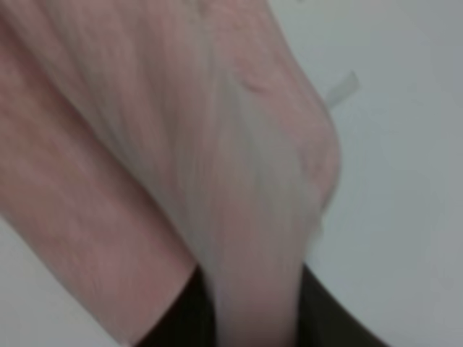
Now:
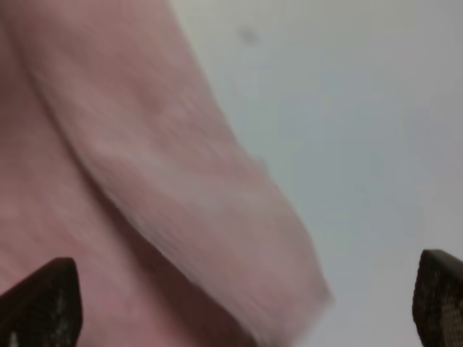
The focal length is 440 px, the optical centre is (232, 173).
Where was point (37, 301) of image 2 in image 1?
on the gripper
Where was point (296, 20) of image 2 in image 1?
out of view
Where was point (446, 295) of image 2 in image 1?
on the gripper
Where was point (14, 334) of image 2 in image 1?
on the gripper
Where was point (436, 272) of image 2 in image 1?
on the gripper
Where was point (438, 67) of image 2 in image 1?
out of view
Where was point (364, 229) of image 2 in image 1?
[429, 50]
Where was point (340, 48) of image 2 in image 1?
out of view
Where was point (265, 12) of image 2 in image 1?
out of view
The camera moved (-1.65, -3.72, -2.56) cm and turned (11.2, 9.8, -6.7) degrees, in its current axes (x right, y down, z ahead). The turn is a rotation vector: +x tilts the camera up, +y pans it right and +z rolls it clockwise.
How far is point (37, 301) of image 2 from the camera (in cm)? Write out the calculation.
Same point in image 1: it moves with the camera, so can't triangulate
Depth ≈ 9.1 cm
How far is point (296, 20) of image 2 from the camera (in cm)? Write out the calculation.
Same point in image 1: out of view, so can't triangulate
Depth ≈ 24.1 cm
